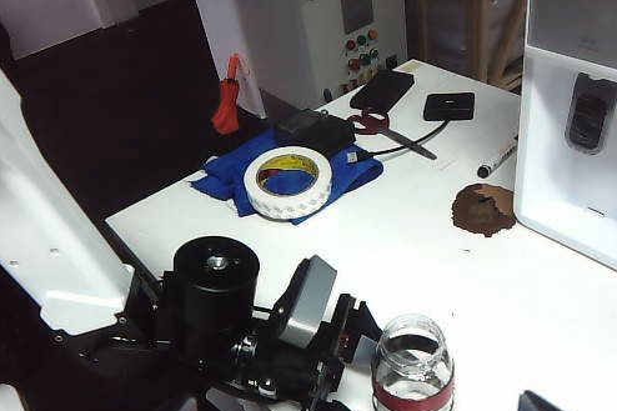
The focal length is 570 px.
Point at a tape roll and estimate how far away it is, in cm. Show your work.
Position in the image: (276, 205)
Opposite edges: (244, 183), (331, 183)
Span in the image = 331 - 244 = 87 px
Actual span ~ 11.2 cm
Depth = focal length * actual span / span in the image = 570 * 11.2 / 87 = 73.4 cm
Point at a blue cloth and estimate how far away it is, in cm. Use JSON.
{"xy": [222, 183], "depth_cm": 80.2}
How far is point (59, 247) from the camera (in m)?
0.40
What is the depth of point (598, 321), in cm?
55.5
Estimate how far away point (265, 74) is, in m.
2.26
